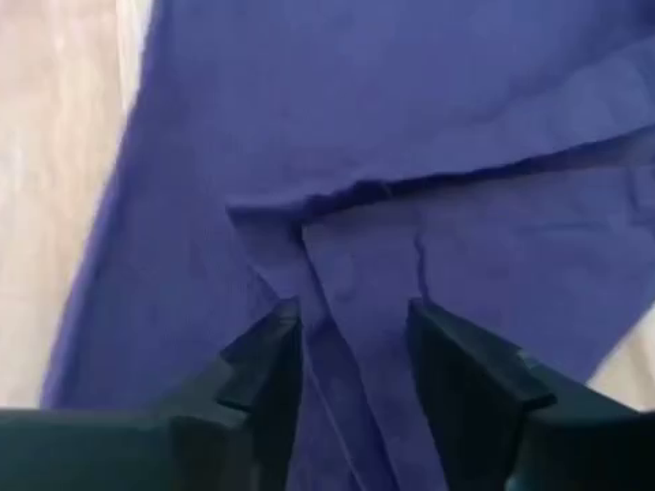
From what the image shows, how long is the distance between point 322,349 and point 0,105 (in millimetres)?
132

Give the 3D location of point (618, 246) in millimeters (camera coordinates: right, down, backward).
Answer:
(87, 0, -134)

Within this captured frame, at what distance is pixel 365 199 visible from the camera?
0.443 ft

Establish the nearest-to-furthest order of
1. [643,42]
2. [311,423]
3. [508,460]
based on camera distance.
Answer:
[508,460], [311,423], [643,42]

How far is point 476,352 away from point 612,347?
0.079 metres

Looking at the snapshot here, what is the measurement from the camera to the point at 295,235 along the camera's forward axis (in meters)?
0.133

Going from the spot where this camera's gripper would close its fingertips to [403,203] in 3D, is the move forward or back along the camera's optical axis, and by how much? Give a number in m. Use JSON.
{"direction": "forward", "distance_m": 0.026}

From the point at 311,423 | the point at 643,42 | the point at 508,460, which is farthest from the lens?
the point at 643,42

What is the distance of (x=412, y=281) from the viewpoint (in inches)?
5.12

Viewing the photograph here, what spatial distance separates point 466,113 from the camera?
142 millimetres

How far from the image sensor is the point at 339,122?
0.140 metres

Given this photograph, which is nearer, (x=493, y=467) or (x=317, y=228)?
(x=493, y=467)

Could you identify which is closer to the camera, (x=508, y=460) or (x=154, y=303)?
(x=508, y=460)

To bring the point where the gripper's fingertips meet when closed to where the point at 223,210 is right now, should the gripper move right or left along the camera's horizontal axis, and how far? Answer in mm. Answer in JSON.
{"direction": "left", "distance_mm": 39}

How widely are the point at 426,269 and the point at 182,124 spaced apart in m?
0.088

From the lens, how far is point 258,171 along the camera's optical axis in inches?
5.36

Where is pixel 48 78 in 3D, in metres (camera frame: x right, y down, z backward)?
(-0.094, -0.057, -0.146)

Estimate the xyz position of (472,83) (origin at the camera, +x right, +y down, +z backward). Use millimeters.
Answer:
(47, -53, -145)

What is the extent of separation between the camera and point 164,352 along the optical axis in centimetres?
12.3

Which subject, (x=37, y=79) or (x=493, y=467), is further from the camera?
(x=37, y=79)

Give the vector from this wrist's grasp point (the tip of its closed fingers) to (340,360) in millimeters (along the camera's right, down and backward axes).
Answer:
(-4, 12, -14)

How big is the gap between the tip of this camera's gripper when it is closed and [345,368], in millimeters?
20

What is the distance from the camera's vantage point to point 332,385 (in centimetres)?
12.2

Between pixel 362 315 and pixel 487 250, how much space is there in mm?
42

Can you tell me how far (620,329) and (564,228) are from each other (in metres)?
0.033

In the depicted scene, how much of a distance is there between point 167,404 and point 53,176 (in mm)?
111

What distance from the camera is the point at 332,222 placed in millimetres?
134
